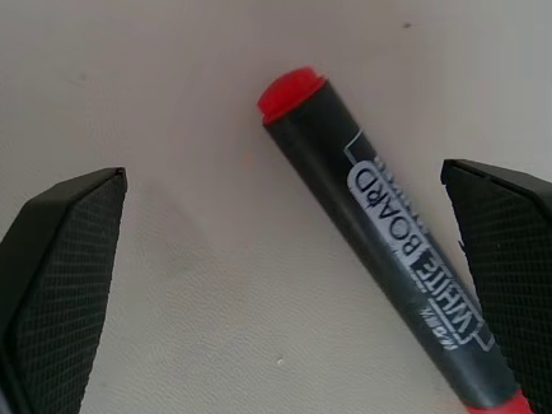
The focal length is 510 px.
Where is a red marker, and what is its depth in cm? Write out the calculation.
Position in the image: (387, 217)
Edges: (379, 284), (437, 246)
Apparent span = sqrt((437 - 379)^2 + (284 - 246)^2) = 69 px
Real span: about 1.7 cm
Depth = focal length * real span / apparent span = 510 * 1.7 / 69 = 12.6 cm
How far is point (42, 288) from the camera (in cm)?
6.3
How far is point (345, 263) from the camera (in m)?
0.126
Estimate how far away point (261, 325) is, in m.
0.116
